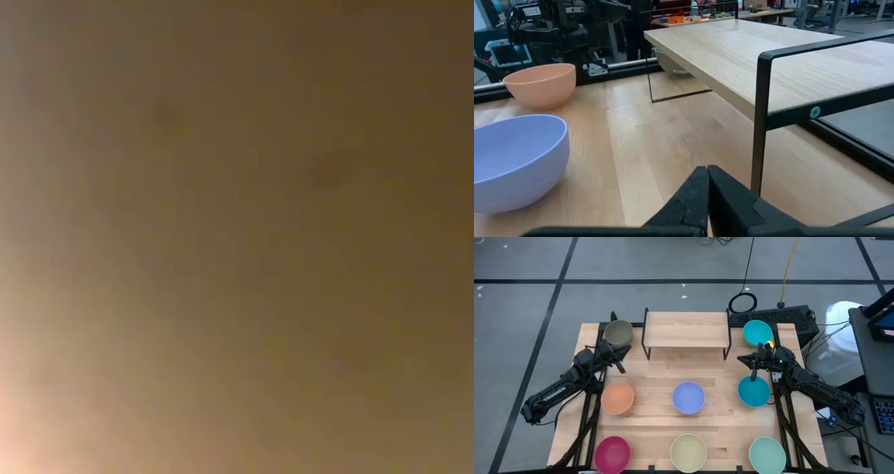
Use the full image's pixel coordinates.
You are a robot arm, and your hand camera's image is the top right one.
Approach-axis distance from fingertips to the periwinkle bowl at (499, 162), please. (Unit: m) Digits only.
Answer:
0.203
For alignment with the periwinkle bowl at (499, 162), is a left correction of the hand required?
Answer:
yes
